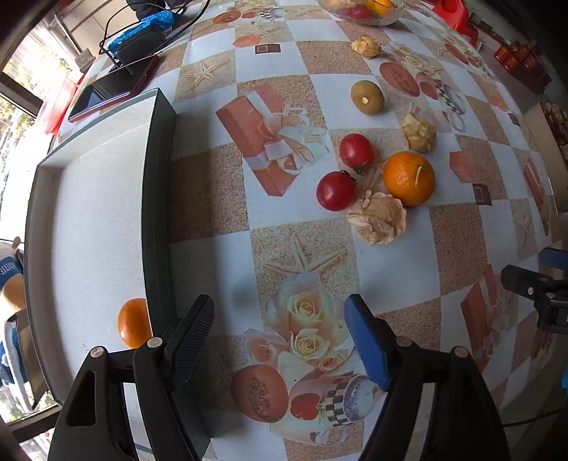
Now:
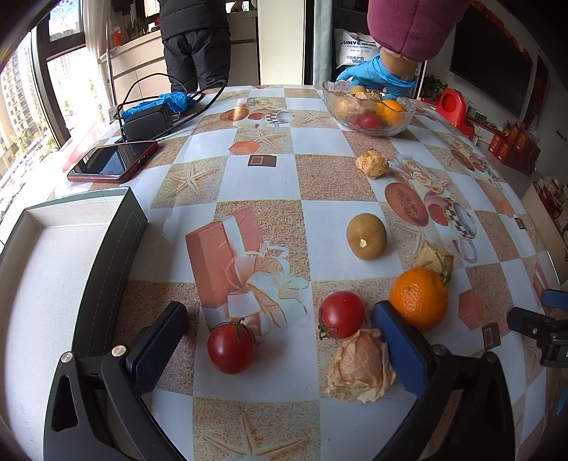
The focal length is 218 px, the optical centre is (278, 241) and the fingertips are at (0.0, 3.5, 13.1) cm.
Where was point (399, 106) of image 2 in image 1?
[389, 3]
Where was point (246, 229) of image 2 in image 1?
[267, 98]
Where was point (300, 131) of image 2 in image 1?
[295, 22]
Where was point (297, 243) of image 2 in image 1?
[312, 104]
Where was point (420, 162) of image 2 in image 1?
[412, 49]
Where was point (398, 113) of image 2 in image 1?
[389, 8]
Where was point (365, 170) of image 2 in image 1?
[360, 52]
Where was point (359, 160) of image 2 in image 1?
[354, 44]
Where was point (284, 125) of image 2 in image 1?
[279, 19]
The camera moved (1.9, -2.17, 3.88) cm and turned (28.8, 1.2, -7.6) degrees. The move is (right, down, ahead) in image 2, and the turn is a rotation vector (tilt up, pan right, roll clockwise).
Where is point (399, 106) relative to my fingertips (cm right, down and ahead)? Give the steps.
Same point in image 1: (389, 3)
Lens distortion: too large to triangulate
Depth ≈ 19.2 cm
Right of the camera ≈ 14.2 cm
Down from the camera ≈ -16.0 cm
Offset = (right, down, depth) - fingertips = (14.2, -16.0, 19.2) - (0.0, 3.5, 13.1) = (14.2, -19.5, 6.1) cm
Is that point where the fingertips would close? no
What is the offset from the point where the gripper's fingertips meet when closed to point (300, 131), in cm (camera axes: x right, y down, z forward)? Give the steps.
Same point in image 1: (295, 22)
Lens distortion: too large to triangulate
Depth ≈ 23.0 cm
Right of the camera ≈ 2.5 cm
Down from the camera ≈ -12.9 cm
Offset = (right, down, depth) - fingertips = (2.5, -12.9, 23.0) - (0.0, 3.5, 13.1) = (2.5, -16.4, 9.9) cm
Is that point where the fingertips would close? no
